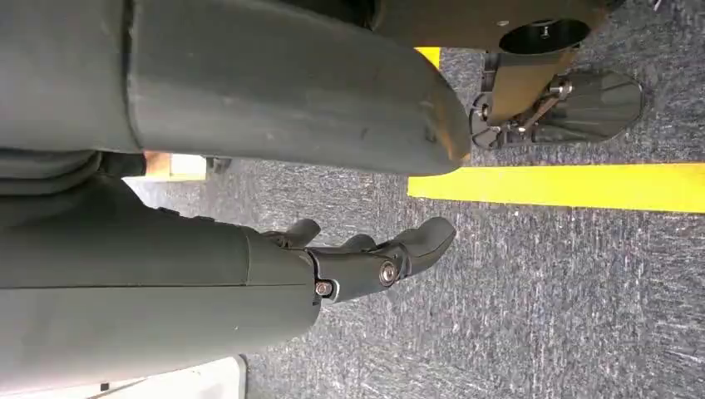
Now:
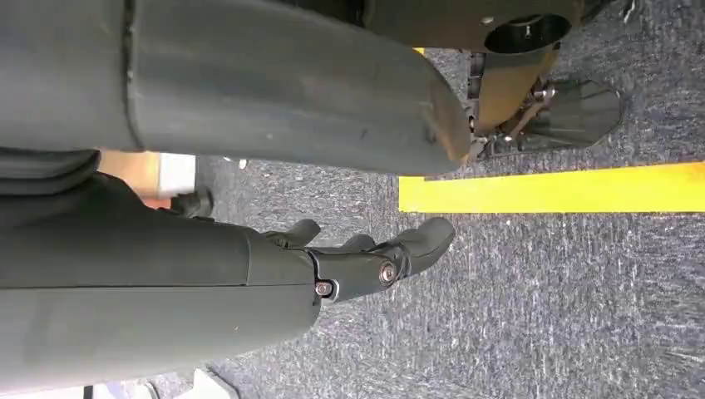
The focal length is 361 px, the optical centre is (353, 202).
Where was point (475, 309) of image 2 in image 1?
[478, 297]
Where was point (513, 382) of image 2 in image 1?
[511, 369]
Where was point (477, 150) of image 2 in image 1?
[489, 139]
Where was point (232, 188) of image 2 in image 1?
[243, 164]
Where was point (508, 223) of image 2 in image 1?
[516, 214]
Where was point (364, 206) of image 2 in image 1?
[373, 189]
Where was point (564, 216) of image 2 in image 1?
[574, 210]
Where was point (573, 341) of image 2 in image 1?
[573, 333]
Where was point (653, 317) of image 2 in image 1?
[655, 316]
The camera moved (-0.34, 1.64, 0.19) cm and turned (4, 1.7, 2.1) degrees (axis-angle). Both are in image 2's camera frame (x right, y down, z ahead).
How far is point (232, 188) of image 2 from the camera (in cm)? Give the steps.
Match in image 1: (243, 164)
Lens distortion: small
With the camera's turn undone = (243, 164) rotated by (-4, -1.7, -2.1) degrees = (231, 193)
Shift in y = 193 - 188 = 5 px, too small to triangulate
Depth by eye ≈ 121.8 cm
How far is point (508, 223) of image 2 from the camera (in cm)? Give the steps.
Match in image 1: (516, 214)
Lens distortion: small
With the camera's turn undone = (516, 214) rotated by (-4, -1.7, -2.1) degrees = (505, 233)
Shift in y = 233 - 223 = 10 px
Pixels from centre = 233 - 202 = 31 px
Depth = (focal length · move down - pixels from centre · move ahead) / shift = (361 · 1.64 - 31 · 0.19) / 10 = (592.04 - 5.89) / 10 = 586.15 / 10 = 58.6 cm
